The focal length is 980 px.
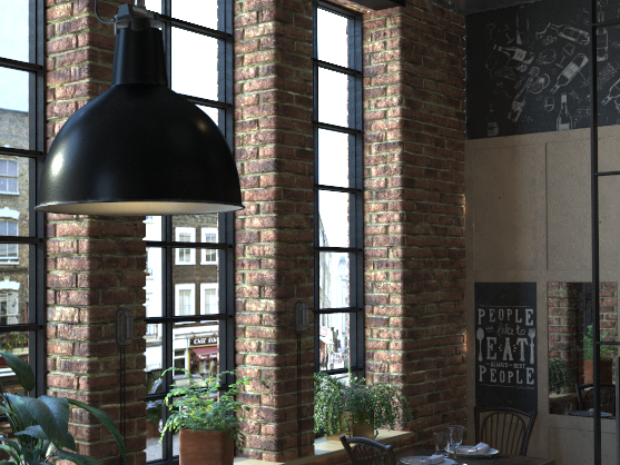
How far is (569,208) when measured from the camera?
599 cm

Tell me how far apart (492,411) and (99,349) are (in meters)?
3.09

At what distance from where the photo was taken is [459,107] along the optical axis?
248 inches

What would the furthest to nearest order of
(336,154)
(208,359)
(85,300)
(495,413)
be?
(495,413) > (336,154) > (208,359) > (85,300)

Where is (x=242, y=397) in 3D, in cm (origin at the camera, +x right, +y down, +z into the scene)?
(-32, 79, 472)

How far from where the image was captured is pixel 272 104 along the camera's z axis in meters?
4.68

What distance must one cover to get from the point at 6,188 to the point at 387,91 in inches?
107

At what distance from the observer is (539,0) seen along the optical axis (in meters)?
6.13

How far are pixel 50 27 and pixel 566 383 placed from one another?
12.1 ft

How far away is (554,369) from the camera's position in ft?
19.7

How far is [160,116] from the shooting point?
226 centimetres

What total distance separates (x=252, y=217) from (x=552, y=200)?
2.13 metres

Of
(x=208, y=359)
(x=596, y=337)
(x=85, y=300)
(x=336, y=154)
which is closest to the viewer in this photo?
(x=85, y=300)

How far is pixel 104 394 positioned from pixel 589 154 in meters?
3.44

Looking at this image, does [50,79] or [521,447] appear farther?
[521,447]

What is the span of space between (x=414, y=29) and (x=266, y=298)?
2048 mm

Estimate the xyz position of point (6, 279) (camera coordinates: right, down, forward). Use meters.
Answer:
(-1.16, 0.18, 3.63)

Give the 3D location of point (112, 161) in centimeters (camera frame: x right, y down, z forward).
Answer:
(-44, -16, 219)

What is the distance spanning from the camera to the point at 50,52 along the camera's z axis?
377 centimetres

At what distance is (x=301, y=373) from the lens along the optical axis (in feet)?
15.7

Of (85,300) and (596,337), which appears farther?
(596,337)

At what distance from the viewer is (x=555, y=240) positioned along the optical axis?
6027 mm
